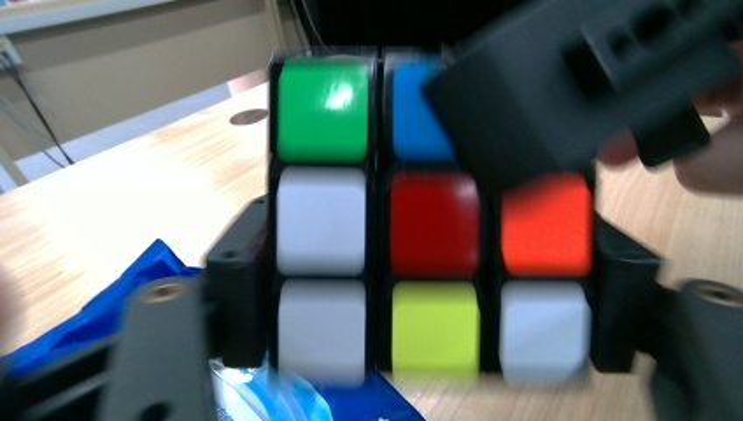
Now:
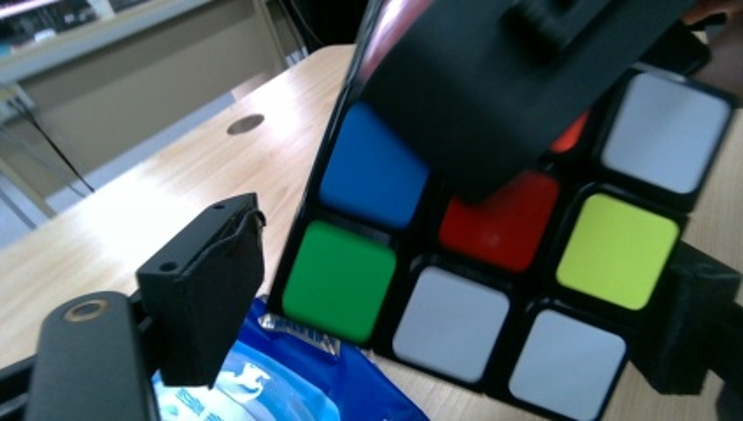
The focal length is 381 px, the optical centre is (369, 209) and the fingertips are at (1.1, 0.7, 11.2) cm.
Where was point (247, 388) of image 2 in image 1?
[239, 373]
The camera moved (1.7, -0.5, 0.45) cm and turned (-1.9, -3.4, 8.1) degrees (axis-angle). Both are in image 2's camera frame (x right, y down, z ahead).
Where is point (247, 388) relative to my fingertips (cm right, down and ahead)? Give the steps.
In image 1: (239, 373)
Lens distortion: small
Corrected for the turn = (239, 373) rotated by (1.9, 3.4, -8.1) degrees = (288, 370)
Shift in x = 288 - 247 = 41 px
Pixels from centre = 288 - 369 = -81 px
Depth = (focal length * move right - pixels from centre * move ahead) / shift = (381 * 1.7 - (-81) * 0.45) / 41 = (647.7 - (-36.45)) / 41 = 684.15 / 41 = 16.7 cm
Right of the camera = (x - centre x) * depth / focal length = (247 - 369) * 16.7 / 381 = -5.3 cm
Down from the camera = (y - centre y) * depth / focal length = (388 - 209) * 16.7 / 381 = 7.8 cm
Offset = (right, down, depth) - fingertips = (-5.3, 7.8, 16.7) - (1.1, 0.7, 11.2) = (-6.4, 7.1, 5.5) cm
Would the fingertips close on that exact spot? no
